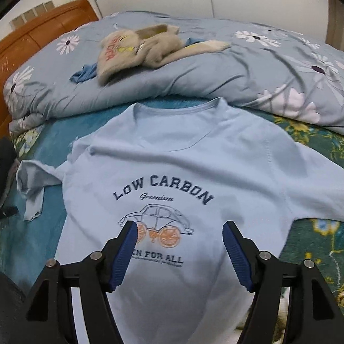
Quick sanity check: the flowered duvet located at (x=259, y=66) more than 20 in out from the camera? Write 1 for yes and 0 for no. 0
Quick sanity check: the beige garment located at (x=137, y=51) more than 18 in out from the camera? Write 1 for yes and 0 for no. 0
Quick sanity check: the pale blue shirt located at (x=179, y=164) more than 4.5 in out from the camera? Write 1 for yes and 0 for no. 1
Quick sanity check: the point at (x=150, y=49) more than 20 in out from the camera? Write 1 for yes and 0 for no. 0
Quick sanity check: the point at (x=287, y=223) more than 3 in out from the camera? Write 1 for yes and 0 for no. 1
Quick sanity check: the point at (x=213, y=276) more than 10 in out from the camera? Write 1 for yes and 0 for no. 0
